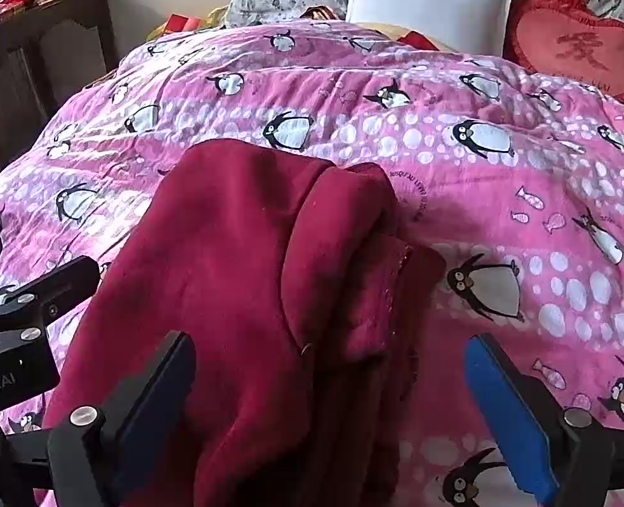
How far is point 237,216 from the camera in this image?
0.23 metres

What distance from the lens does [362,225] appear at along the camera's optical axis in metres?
0.20

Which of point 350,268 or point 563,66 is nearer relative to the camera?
point 350,268

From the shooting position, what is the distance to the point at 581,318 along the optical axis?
207 mm

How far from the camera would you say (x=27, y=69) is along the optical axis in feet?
5.84

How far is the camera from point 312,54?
0.48m

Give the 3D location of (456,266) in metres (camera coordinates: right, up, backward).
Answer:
(0.097, -0.010, -0.250)

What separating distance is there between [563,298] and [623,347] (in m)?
0.06

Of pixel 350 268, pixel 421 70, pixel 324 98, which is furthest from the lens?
pixel 421 70

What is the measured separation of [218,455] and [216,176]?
0.603 feet

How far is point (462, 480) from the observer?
158 mm

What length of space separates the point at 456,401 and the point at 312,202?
0.14 metres

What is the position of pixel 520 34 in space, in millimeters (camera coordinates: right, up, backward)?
(473, 493, -691)

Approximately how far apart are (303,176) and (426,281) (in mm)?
103

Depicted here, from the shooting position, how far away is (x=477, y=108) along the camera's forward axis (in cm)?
34.6

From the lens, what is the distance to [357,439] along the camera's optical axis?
0.482 ft

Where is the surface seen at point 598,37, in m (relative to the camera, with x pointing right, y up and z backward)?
(0.629, 0.469, -0.586)

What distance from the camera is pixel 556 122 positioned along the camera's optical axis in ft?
1.22

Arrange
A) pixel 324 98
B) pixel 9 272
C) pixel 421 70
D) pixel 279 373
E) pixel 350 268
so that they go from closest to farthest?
pixel 279 373 < pixel 350 268 < pixel 9 272 < pixel 324 98 < pixel 421 70

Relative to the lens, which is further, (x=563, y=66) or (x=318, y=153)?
(x=563, y=66)

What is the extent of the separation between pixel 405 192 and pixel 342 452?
0.21 meters

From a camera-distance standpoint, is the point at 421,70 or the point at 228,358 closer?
the point at 228,358

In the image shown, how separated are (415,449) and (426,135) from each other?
0.25 meters
